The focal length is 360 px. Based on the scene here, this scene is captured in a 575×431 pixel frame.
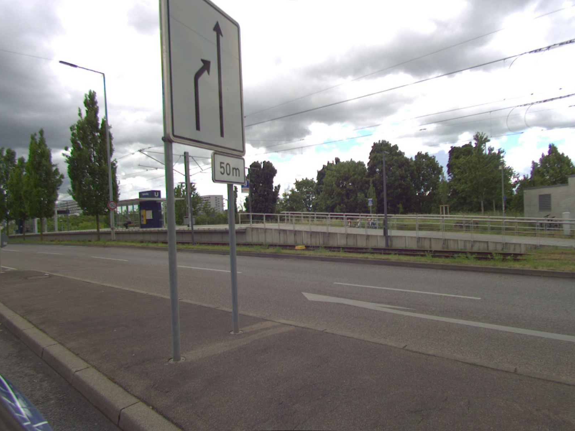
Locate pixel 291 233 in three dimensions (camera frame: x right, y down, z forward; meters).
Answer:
(0.25, 1.06, 21.77)

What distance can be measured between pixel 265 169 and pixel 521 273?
165 feet

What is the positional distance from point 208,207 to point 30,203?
22.3 m

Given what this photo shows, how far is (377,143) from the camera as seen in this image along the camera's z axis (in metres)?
46.8

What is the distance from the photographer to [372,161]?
43.1 metres

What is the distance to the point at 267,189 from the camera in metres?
58.0

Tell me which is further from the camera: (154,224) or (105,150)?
(154,224)

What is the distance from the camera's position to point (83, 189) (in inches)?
991

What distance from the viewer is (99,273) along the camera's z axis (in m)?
11.0

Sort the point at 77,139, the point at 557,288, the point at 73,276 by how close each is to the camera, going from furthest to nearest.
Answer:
the point at 77,139, the point at 73,276, the point at 557,288

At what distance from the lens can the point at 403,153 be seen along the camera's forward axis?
45.1 metres

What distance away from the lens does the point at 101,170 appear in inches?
1008

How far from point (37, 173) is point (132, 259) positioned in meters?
24.2

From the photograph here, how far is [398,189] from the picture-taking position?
1660 inches

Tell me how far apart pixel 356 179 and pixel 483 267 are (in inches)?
1371

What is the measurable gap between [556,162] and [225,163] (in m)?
47.6

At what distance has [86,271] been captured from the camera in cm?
1126

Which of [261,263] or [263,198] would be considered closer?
[261,263]

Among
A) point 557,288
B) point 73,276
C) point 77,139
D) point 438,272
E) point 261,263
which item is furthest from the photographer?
point 77,139

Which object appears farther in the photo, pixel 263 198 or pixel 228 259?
pixel 263 198

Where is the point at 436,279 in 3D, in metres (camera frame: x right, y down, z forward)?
(3.48, 1.45, 8.30)

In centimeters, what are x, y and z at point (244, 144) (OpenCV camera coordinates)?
(-52, -84, 435)

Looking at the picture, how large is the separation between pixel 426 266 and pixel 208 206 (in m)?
43.7
